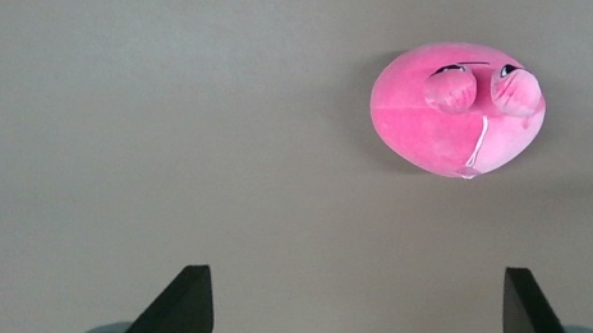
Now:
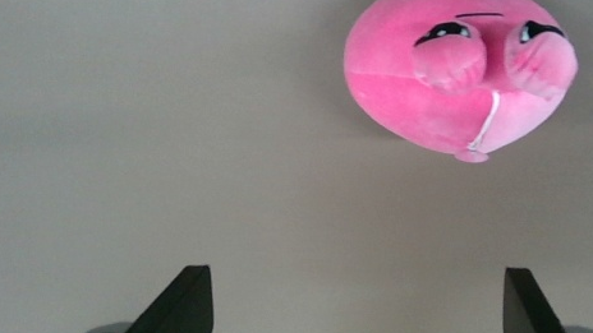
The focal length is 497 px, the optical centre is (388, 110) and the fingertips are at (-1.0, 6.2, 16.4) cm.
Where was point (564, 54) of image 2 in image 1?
[531, 82]
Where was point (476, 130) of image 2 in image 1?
[471, 149]
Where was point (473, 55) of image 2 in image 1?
[467, 82]
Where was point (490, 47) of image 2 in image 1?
[479, 83]
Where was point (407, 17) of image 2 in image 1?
[420, 64]
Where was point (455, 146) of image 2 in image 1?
[455, 165]
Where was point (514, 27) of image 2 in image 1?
[497, 69]
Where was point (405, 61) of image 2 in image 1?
[419, 95]
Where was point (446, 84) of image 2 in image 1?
[449, 101]
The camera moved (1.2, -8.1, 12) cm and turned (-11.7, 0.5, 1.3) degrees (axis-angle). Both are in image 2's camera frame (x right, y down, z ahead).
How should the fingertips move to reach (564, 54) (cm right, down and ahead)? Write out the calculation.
In image 1: (531, 82)
Lens distortion: small
With the camera's turn undone = (531, 82) rotated by (11.7, -0.5, -1.3) degrees = (529, -26)
Disparity in y = -26 − 54 = -80 px
Pixels from centre = -26 − 110 = -136 px
Depth = (focal length × move down − pixels from centre × move ahead) / disparity = (497 × (-8.1) − (-136) × 12) / (-80) = (-4025.7 − (-1632)) / (-80) = -2393.7 / (-80) = 29.9 cm
Right of the camera = (x − centre x) × depth / focal length = (564 − 388) × 29.9 / 497 = 10.6 cm
Down from the camera = (y − centre y) × depth / focal length = (54 − 110) × 29.9 / 497 = -3.4 cm
Offset = (right, down, depth) − fingertips = (10.6, -3.4, 29.9) − (-1.0, 6.2, 16.4) = (11.6, -9.6, 13.5) cm
Would closing now pinch that exact spot? no
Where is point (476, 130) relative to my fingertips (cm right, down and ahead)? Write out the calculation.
In image 1: (471, 149)
Lens distortion: small
With the camera's turn undone = (471, 149) rotated by (11.7, -0.5, -1.3) degrees = (467, 45)
Disparity in y = 45 − 130 = -85 px
Pixels from centre = 45 − 110 = -65 px
Depth = (focal length × move down − pixels from centre × move ahead) / disparity = (497 × (-8.1) − (-65) × 12) / (-85) = (-4025.7 − (-780)) / (-85) = -3245.7 / (-85) = 38.2 cm
Right of the camera = (x − centre x) × depth / focal length = (476 − 388) × 38.2 / 497 = 6.8 cm
Down from the camera = (y − centre y) × depth / focal length = (130 − 110) × 38.2 / 497 = 1.5 cm
Offset = (right, down, depth) − fingertips = (6.8, 1.5, 38.2) − (-1.0, 6.2, 16.4) = (7.8, -4.7, 21.8) cm
Would closing now pinch that exact spot? no
